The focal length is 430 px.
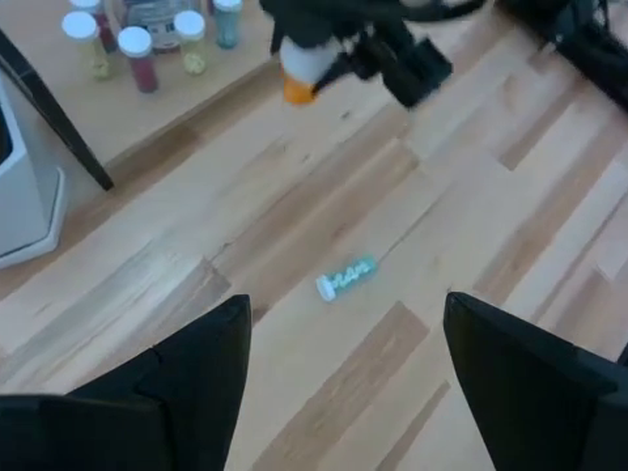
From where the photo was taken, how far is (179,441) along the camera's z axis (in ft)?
0.207

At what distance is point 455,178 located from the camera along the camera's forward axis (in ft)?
1.678

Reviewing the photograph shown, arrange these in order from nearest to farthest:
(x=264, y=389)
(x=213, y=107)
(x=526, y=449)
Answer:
(x=526, y=449), (x=264, y=389), (x=213, y=107)

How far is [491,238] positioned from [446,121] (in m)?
0.157

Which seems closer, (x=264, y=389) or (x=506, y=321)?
(x=506, y=321)

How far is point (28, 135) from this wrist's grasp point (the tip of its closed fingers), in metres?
0.306

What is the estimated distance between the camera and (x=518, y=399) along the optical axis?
2.92 inches

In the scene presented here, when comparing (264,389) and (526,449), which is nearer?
(526,449)

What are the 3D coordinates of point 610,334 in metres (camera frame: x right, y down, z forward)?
(0.345, 0.115, 0.493)

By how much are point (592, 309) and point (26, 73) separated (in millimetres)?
587

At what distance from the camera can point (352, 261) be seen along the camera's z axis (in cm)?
45.5

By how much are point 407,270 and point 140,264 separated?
0.277 m

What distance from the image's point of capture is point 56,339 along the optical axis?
376mm

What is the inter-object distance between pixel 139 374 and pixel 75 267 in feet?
1.276

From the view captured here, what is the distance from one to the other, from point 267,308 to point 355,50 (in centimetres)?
24.9

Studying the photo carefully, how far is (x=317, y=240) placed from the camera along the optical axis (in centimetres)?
45.4

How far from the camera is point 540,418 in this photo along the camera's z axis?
0.223 ft

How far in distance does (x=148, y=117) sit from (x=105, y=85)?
5.2 centimetres

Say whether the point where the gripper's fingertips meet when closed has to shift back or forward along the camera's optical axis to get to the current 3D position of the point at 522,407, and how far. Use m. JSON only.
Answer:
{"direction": "back", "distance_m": 0.037}

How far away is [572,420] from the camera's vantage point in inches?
2.40

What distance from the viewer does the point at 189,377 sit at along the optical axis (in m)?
0.066

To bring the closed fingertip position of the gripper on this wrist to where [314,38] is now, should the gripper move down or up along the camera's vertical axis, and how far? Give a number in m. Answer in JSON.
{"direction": "up", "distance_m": 0.133}

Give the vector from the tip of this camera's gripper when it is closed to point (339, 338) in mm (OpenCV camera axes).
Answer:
(17, 84, 319)

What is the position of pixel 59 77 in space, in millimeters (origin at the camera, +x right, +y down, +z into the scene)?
(-244, -151, 401)

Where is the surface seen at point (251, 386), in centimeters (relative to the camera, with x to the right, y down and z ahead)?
(-5.9, 14.3, 39.9)

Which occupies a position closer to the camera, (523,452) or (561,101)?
(523,452)

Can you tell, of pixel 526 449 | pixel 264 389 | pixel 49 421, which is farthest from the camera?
pixel 264 389
